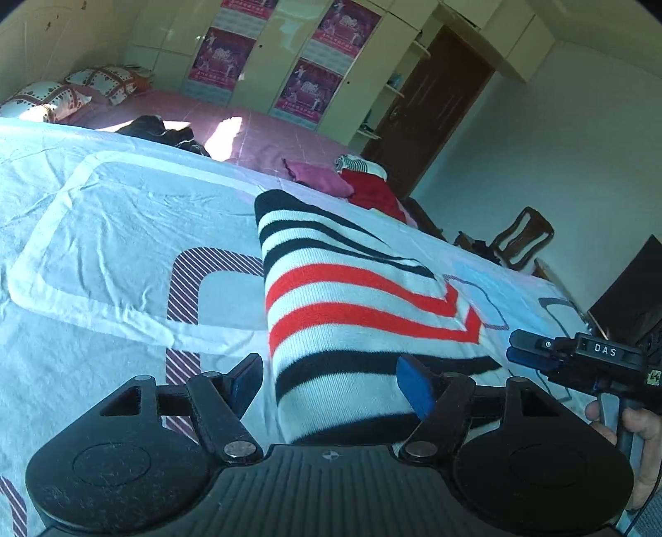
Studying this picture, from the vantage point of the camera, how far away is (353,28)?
1738 millimetres

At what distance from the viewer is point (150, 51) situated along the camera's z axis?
147.0cm

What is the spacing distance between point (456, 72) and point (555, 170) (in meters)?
1.46

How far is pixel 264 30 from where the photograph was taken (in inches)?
64.09

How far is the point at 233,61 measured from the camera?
5.766 ft

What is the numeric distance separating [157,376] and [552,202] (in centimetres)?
271.3

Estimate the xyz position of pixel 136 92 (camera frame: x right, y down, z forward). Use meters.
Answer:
(-1.022, -1.009, 1.143)

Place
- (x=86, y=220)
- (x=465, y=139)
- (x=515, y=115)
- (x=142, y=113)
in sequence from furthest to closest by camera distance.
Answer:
(x=465, y=139), (x=515, y=115), (x=142, y=113), (x=86, y=220)

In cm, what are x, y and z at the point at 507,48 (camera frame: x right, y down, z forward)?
(160.2, -219.2, 188.4)

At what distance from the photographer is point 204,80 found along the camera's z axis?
1.80 meters

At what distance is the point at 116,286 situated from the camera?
181 millimetres

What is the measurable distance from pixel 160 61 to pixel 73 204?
2.31 metres

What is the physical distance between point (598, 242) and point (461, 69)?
2159mm

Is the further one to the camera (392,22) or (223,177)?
(392,22)

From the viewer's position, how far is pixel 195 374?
173mm

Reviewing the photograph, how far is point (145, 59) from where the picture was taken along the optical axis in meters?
1.50

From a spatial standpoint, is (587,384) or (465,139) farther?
(465,139)

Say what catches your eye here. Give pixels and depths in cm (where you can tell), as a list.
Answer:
- red garment (372, 192): 134.5 cm
- pink garment (319, 180): 114.2 cm
- pale patterned bedsheet (116, 231): 21.3 cm
- dark door (430, 108): 276.1 cm
- folded knit sweater (352, 314)
- wooden chair (521, 240): 210.4 cm
